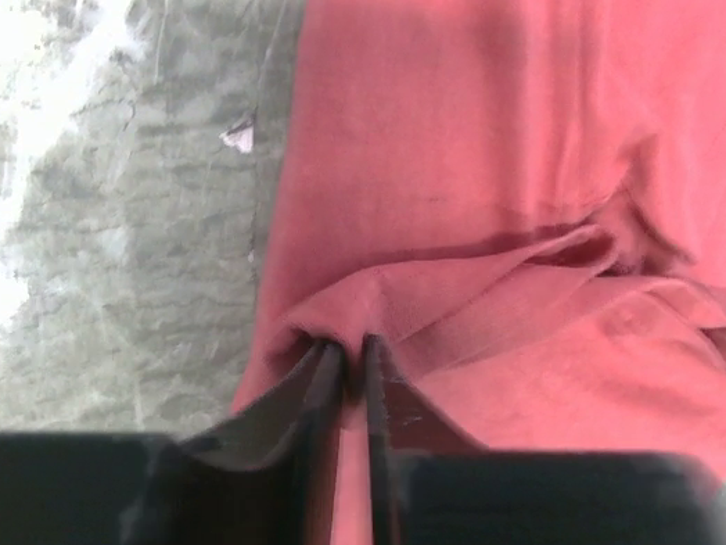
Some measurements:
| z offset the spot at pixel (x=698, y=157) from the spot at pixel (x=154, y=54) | 78mm |
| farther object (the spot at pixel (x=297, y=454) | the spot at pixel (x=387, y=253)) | the spot at pixel (x=387, y=253) |
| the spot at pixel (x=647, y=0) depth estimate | 192mm |
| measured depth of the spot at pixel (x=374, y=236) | 183mm |
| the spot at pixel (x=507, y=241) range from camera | 199mm |
